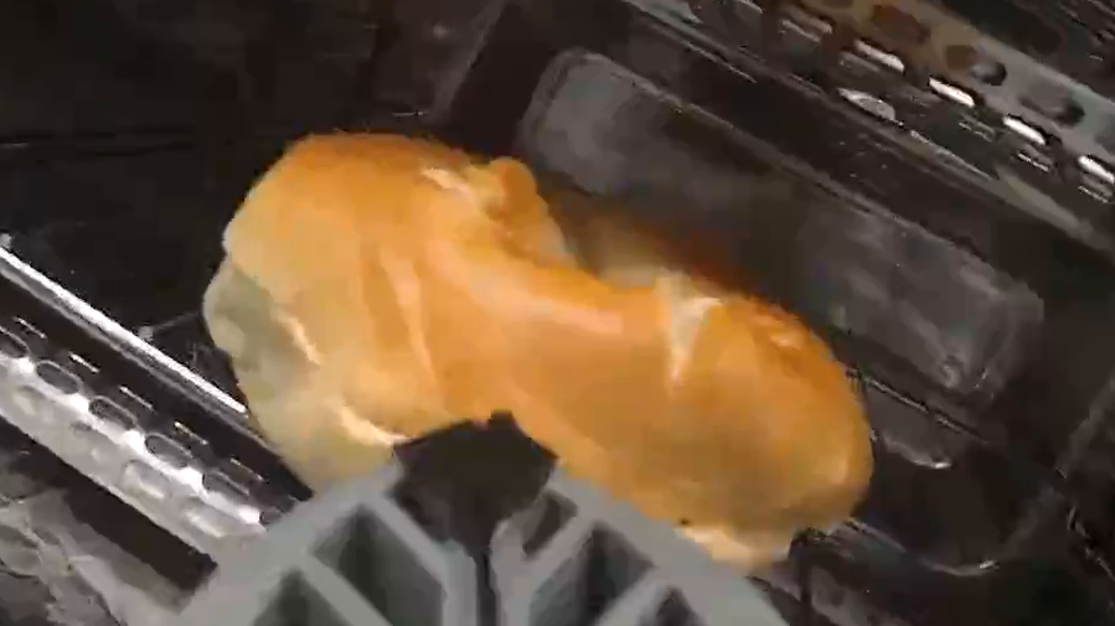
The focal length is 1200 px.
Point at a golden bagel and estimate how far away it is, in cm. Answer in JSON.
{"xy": [538, 340], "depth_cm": 13.5}
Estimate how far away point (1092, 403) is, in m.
0.402
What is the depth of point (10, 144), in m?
0.249
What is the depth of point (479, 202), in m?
0.146
